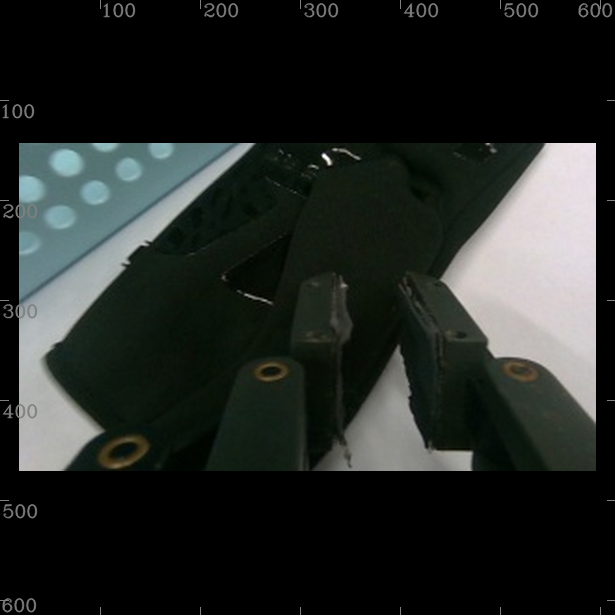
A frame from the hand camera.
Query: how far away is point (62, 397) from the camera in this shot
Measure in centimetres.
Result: 14.5 cm from the camera.
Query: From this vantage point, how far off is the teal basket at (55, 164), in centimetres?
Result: Somewhere near 13.7 cm.
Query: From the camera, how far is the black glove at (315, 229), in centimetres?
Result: 12.7 cm or so.
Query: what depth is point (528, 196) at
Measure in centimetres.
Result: Point (528, 196) sits about 14.2 cm away.
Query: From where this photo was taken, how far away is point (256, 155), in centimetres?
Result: I'd estimate 16.1 cm.
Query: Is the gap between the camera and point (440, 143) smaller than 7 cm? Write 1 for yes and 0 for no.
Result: 0
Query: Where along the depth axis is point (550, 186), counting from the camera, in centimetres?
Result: Point (550, 186) sits about 14.2 cm away.
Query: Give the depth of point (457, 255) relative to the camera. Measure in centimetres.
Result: Somewhere near 13.5 cm.
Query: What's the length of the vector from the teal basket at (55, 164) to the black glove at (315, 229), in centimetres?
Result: Close to 9.0 cm.
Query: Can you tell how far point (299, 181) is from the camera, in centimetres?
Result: About 14.8 cm from the camera.
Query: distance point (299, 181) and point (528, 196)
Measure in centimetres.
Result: About 8.5 cm.
